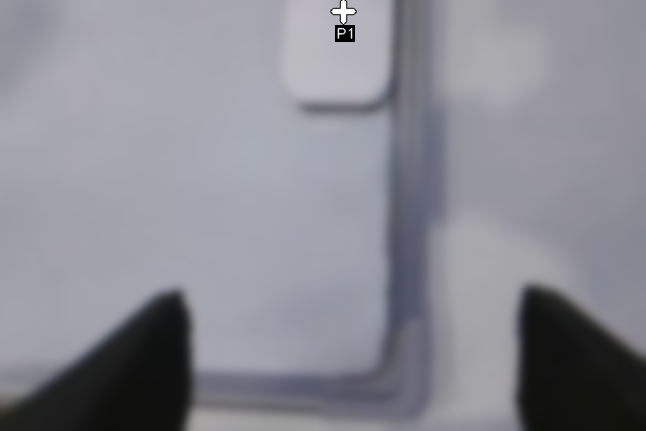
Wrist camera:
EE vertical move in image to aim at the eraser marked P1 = Up.
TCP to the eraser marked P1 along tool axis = 11 in.
